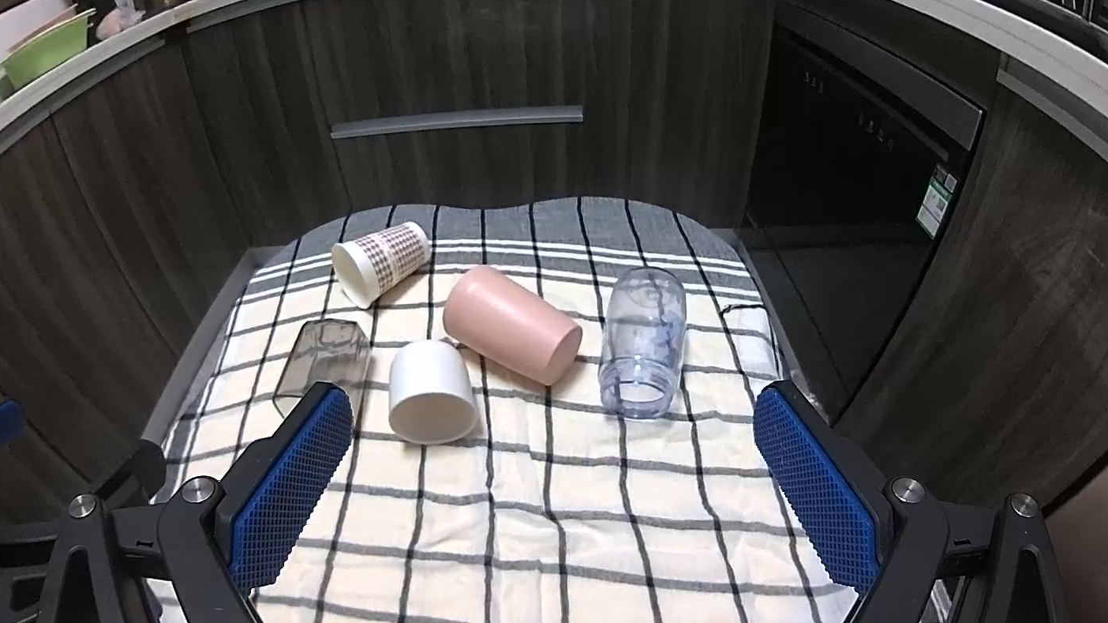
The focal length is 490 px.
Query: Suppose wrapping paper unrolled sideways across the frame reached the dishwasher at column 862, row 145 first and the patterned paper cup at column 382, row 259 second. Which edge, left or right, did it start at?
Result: right
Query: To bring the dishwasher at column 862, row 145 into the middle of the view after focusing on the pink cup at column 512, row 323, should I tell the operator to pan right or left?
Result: right
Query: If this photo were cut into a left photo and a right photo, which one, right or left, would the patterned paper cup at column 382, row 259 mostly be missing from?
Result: right
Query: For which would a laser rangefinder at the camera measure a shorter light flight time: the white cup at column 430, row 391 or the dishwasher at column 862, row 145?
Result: the white cup
